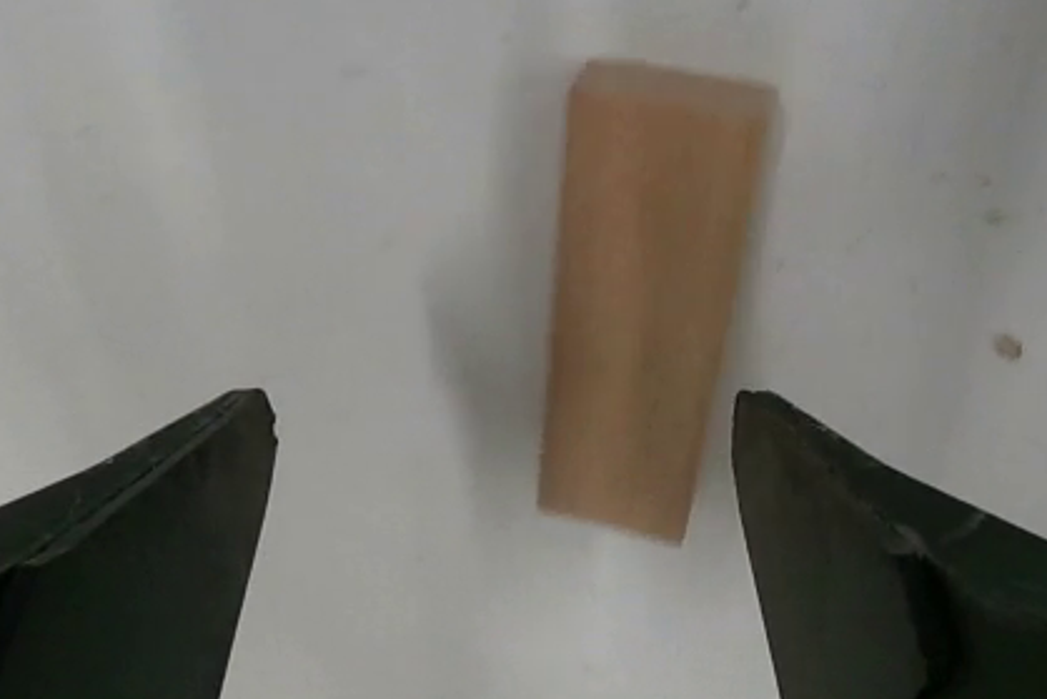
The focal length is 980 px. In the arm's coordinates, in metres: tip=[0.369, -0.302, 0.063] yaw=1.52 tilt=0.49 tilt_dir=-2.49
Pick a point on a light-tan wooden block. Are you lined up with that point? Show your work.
Light-tan wooden block: at (652, 294)
Going straight down, the gripper lands at: (558, 312)
Offset right in the picture ≈ 0.017 m
Offset up in the picture ≈ 0.006 m
Picture right, in the arm's axes = (cos(yaw), sin(yaw)) = (cos(1.52), sin(1.52)) = (0.051, 0.999)
Picture up, in the arm's axes = (-sin(yaw), cos(yaw)) = (-0.999, 0.051)
Move = offset right · picture right + offset up · picture up = 0.017 · (0.051, 0.999) + 0.006 · (-0.999, 0.051) = (-0.005, 0.017) m
New position = tip + move = (0.369, -0.302) + (-0.005, 0.017) = (0.364, -0.285) m
Distance to move = √((-0.005)² + 0.017²) = 0.018 m
Lined up (within 0.02 m)? 0.018 < 0.02, so yes
